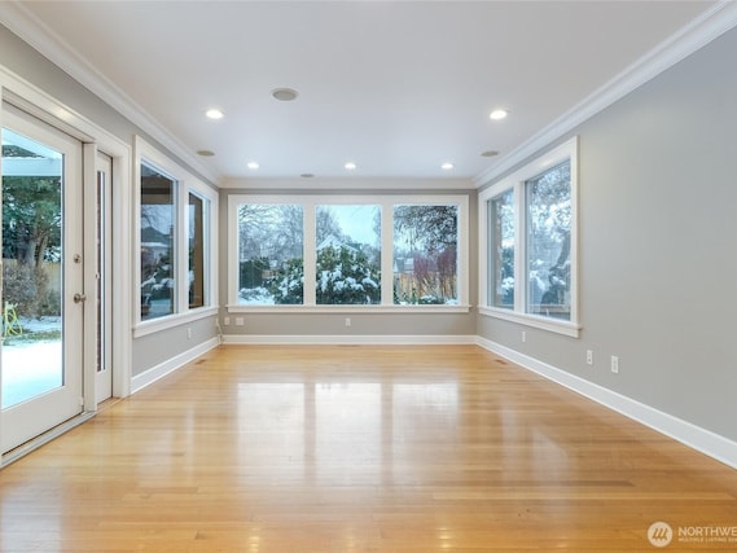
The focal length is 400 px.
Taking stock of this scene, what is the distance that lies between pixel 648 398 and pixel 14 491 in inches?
152

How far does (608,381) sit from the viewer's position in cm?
336

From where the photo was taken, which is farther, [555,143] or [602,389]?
[555,143]

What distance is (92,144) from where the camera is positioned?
2.98m

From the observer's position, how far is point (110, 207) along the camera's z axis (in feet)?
11.0

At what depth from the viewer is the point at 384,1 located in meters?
2.18

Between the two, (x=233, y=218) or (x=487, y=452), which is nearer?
(x=487, y=452)

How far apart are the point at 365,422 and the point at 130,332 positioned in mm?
2264

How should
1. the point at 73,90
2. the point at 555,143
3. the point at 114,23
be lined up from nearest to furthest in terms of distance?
the point at 114,23, the point at 73,90, the point at 555,143

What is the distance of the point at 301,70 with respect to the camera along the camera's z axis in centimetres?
286

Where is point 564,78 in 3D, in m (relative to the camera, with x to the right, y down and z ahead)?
(1.46, -1.49, 3.08)

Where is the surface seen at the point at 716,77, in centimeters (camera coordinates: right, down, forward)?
(203, -116, 243)

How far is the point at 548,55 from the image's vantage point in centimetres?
274

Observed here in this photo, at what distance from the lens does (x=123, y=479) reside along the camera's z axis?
205 centimetres

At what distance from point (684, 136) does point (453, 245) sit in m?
3.93

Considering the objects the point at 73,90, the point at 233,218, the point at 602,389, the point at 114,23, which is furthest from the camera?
the point at 233,218

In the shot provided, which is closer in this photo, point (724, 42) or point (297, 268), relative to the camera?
point (724, 42)

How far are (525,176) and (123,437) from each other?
4.68 metres

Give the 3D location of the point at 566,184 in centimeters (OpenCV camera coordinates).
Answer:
(196, -91, 408)

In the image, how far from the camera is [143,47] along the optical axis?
2.54 metres

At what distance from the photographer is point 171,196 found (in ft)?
15.2

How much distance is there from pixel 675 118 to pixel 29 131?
4139 mm

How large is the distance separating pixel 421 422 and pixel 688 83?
2810mm
